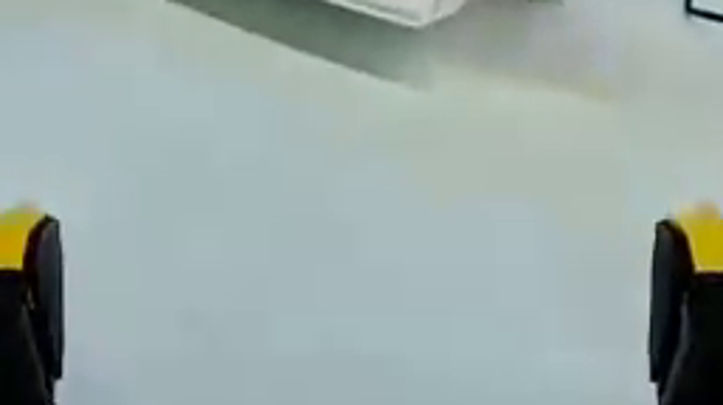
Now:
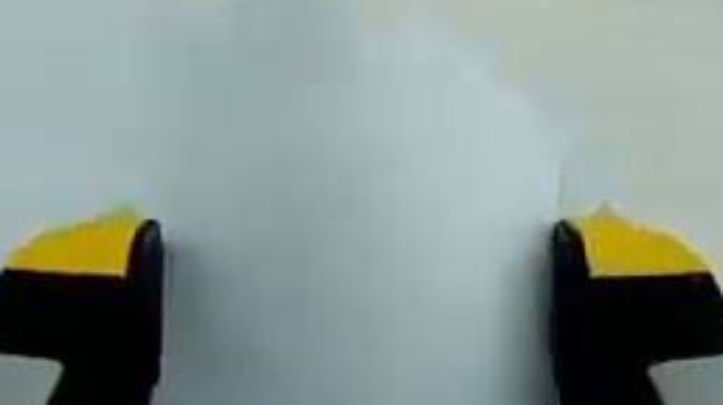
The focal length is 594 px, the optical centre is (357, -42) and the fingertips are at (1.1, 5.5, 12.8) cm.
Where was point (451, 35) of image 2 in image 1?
[504, 142]
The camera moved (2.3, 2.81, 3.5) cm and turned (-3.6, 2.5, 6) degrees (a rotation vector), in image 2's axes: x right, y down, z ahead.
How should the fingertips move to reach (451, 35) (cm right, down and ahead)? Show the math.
Match in image 1: (504, 142)
Lens distortion: too large to triangulate
Estimated depth ~ 19.5 cm
Right of the camera = (x - centre x) * depth / focal length = (451 - 357) * 19.5 / 594 = 3.1 cm
Down from the camera = (y - centre y) * depth / focal length = (35 - (-42)) * 19.5 / 594 = 2.5 cm
Offset = (right, down, depth) - fingertips = (3.1, 2.5, 19.5) - (1.1, 5.5, 12.8) = (2.0, -3.0, 6.7) cm
Would the fingertips close on that exact spot? no
